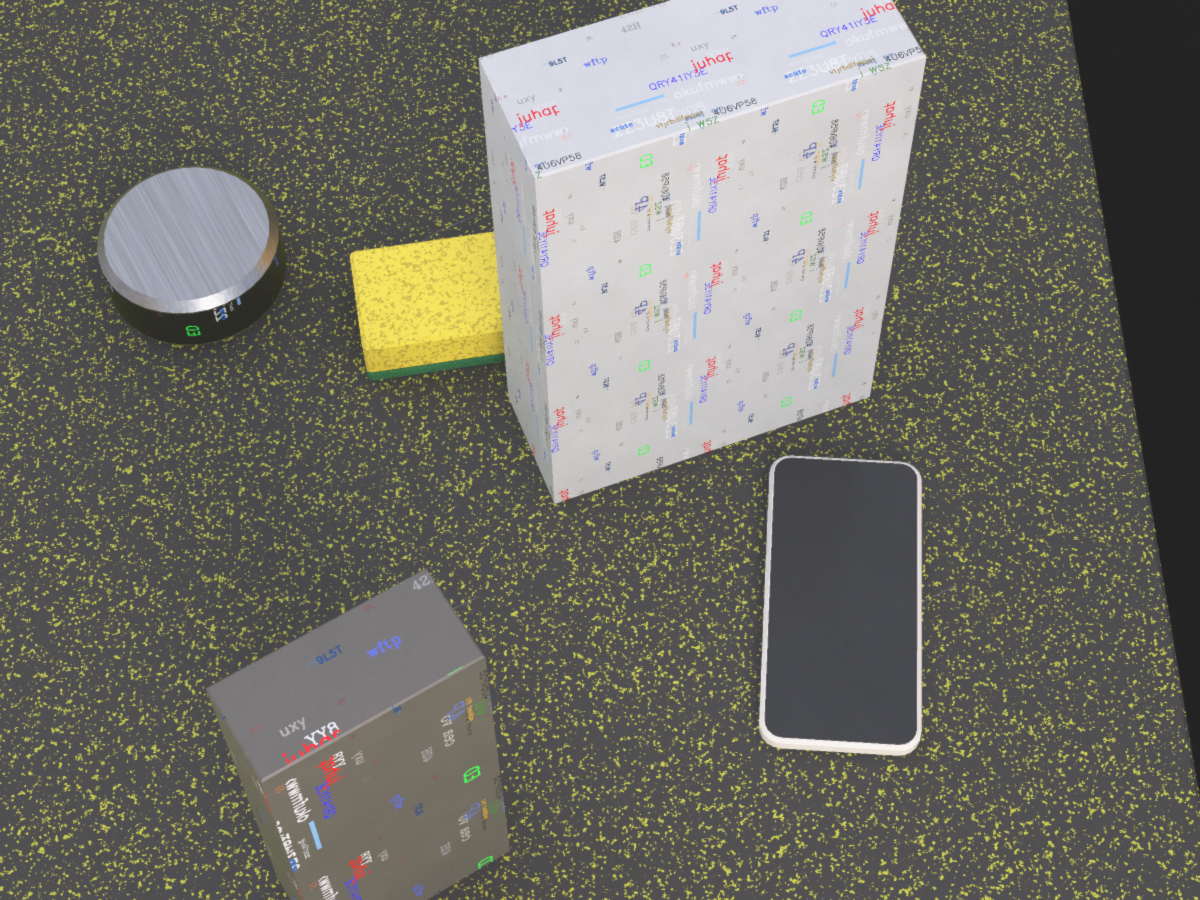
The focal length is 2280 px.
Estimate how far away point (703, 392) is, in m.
0.995
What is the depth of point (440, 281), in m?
1.058
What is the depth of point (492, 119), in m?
0.867
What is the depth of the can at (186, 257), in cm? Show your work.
Real span ~ 8.3 cm
Endpoints: (106, 284), (278, 227)
Span in pixels = sqrt((278 - 106)**2 + (284 - 227)**2) = 181 px
Distance from the camera = focal length * real span / span in pixels = 2280 * 8.3 / 181 = 104.6 cm
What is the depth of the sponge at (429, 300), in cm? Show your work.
Real span ~ 6.1 cm
Endpoints: (421, 242), (439, 370)
Span in pixels = sqrt((439 - 421)**2 + (370 - 242)**2) = 129 px
Distance from the camera = focal length * real span / span in pixels = 2280 * 6.1 / 129 = 107.8 cm
